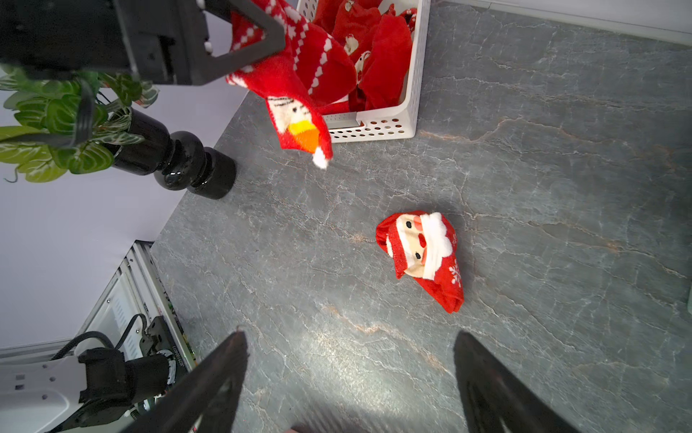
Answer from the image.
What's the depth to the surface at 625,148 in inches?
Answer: around 9.8 in
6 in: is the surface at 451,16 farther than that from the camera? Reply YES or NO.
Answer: YES
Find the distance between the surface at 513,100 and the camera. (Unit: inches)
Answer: around 12.0 in
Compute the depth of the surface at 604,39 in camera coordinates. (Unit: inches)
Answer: around 11.0 in
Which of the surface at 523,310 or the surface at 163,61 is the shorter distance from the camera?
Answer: the surface at 163,61
